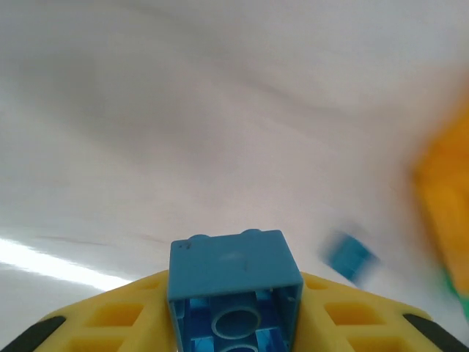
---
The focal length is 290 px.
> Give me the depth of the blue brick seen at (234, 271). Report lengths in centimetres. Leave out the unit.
6.8
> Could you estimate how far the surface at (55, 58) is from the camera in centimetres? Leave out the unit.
11.8
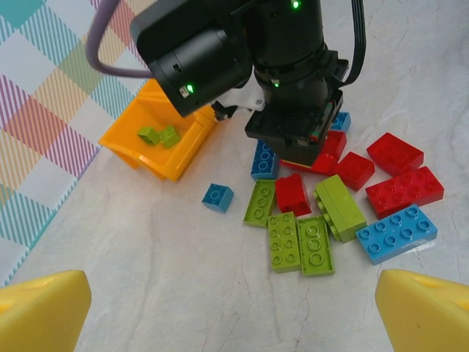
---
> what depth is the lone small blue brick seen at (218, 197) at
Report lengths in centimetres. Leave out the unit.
39.5
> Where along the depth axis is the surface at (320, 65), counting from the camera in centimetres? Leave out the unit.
21.9
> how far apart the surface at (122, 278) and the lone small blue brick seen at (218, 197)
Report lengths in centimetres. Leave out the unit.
19.0
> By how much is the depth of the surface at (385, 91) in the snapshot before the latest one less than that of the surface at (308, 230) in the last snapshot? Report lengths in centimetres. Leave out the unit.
9.2
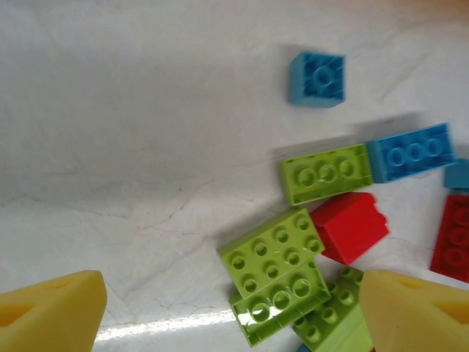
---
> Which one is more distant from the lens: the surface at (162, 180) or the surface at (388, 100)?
surface at (388, 100)
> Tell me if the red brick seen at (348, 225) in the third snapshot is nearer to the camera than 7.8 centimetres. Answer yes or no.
No
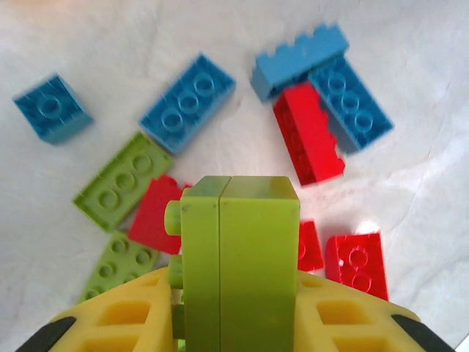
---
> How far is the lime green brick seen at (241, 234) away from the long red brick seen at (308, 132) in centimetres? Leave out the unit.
13.0
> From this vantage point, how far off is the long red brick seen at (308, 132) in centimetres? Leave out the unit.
18.3
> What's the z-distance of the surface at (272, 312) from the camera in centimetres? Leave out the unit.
6.4
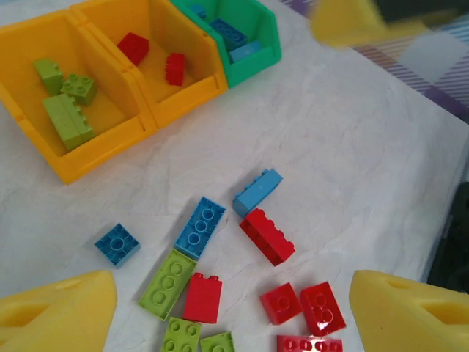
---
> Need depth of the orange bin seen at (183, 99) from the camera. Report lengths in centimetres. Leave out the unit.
36.5
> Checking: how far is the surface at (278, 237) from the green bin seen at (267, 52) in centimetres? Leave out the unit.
28.4
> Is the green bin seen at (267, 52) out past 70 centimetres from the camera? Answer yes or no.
No
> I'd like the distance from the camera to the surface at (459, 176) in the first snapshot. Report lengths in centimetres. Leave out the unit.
24.0
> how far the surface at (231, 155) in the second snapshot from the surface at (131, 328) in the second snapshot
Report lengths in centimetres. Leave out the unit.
27.9
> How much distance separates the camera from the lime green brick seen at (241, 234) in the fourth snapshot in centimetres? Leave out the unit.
6.8
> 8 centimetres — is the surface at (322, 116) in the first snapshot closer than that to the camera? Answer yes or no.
No
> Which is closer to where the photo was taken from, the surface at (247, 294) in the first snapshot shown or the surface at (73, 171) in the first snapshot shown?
surface at (247, 294) in the first snapshot shown
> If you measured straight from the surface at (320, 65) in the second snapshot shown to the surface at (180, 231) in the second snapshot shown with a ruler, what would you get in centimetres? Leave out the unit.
29.6
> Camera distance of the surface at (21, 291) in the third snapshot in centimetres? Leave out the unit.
7.4
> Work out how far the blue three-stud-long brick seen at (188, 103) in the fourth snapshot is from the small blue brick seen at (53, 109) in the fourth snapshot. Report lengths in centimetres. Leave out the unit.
8.6
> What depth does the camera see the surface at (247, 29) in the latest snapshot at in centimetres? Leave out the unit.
46.5
